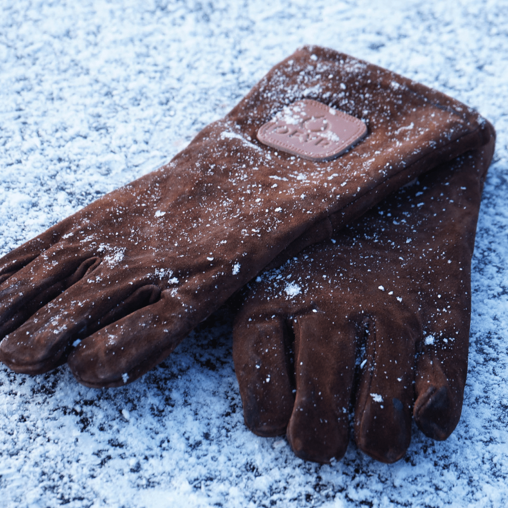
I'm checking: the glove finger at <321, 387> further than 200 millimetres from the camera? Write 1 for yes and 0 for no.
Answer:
1
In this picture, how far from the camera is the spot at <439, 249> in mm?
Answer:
547 millimetres
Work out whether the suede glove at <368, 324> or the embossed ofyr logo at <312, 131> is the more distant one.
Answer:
The embossed ofyr logo
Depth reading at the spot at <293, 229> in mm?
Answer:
525 millimetres
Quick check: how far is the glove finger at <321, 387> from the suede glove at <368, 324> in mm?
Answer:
58 millimetres
